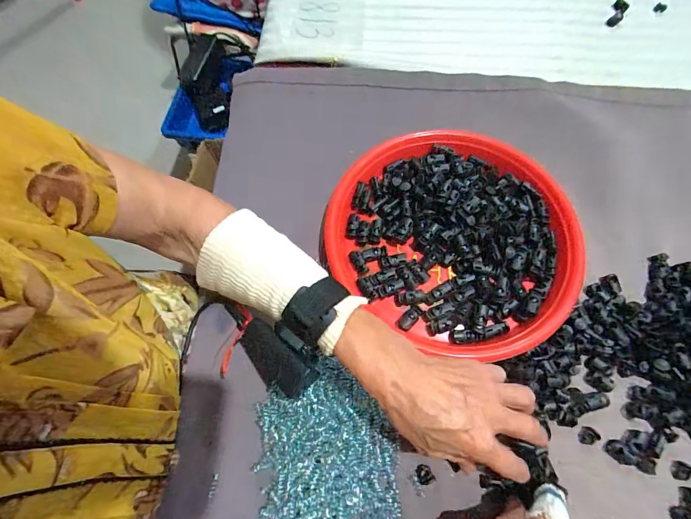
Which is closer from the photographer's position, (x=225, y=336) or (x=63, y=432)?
(x=63, y=432)

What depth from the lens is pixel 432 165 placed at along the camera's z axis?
1.313ft

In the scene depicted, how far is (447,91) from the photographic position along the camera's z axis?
1.543ft

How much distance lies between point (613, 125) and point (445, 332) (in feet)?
1.13

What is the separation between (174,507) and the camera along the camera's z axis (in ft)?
0.95

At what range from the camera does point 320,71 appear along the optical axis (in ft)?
1.58

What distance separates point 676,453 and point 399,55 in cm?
53.6

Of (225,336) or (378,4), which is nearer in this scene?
(225,336)

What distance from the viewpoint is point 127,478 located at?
241 millimetres

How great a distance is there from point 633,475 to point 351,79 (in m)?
0.52

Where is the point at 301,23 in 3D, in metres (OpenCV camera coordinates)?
(-0.066, -0.351, 0.524)

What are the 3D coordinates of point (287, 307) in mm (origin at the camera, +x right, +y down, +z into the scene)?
(-44, 37, 271)

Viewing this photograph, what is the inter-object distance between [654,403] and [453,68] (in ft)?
1.47

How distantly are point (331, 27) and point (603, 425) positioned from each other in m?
0.59

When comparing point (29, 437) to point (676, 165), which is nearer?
point (29, 437)

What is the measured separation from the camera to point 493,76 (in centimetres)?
46.8

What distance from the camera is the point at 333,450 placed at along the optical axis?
30.0 centimetres

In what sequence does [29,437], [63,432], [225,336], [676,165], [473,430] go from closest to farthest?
[29,437] → [63,432] → [473,430] → [225,336] → [676,165]

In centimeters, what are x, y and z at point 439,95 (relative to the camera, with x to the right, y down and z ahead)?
(12.6, -21.8, 47.0)

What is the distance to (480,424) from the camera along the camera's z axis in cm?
24.9

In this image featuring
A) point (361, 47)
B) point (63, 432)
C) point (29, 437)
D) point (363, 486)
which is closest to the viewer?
point (29, 437)

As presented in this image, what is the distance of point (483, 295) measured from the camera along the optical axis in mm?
346

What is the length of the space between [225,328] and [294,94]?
317 millimetres
